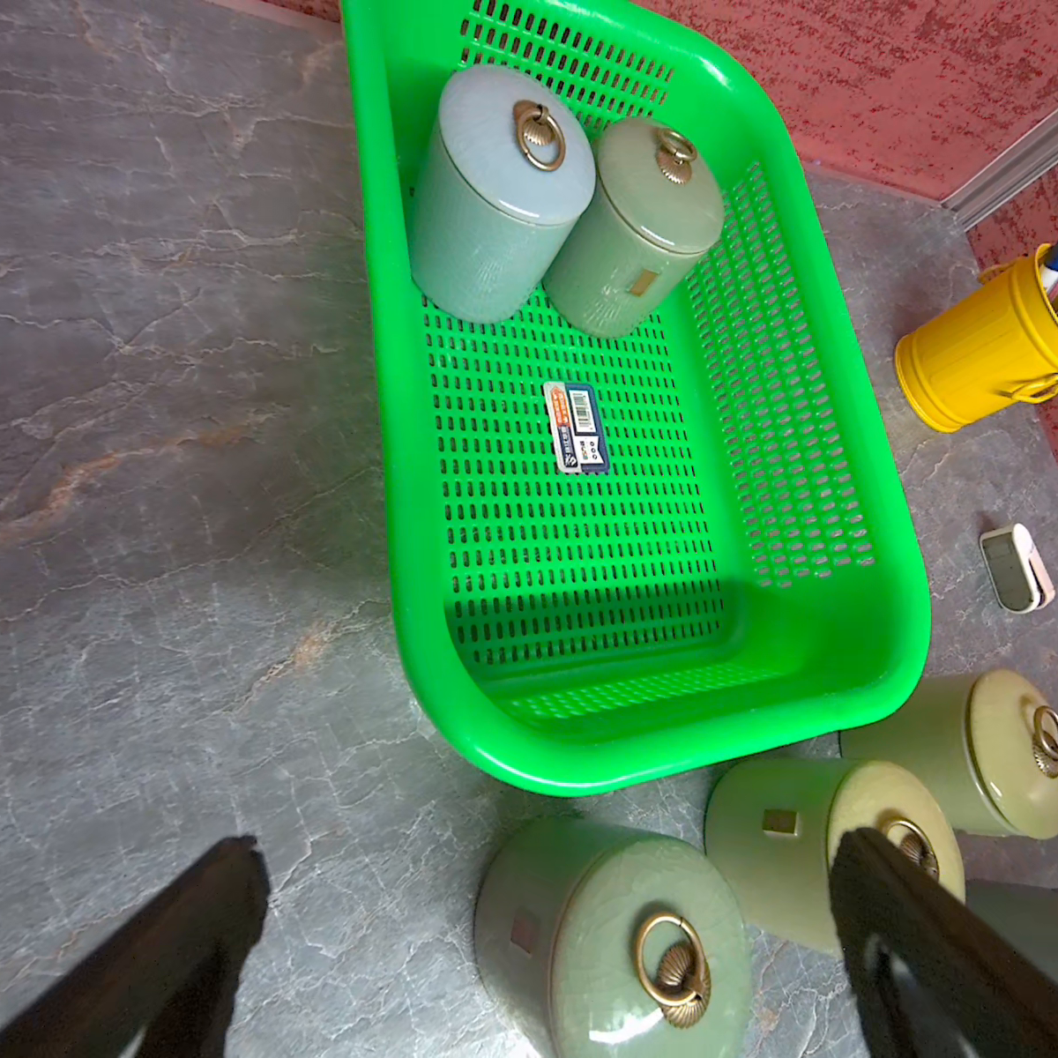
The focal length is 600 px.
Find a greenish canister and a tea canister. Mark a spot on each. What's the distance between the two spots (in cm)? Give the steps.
Greenish canister: pixel (610, 942), depth ≈ 19.1 cm
Tea canister: pixel (504, 185), depth ≈ 26.4 cm
Offset in the image plane ≈ 27.0 cm
Depth offset = 26.4 − 19.1 = 7.3 cm
Distance = √(offset in the image plane² + depth offset²) = √(27.0² + 7.3²) = 28.0 cm
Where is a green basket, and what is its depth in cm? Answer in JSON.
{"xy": [669, 614], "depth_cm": 34.5}
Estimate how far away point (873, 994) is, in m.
0.086
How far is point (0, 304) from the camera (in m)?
0.250
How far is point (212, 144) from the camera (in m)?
0.312
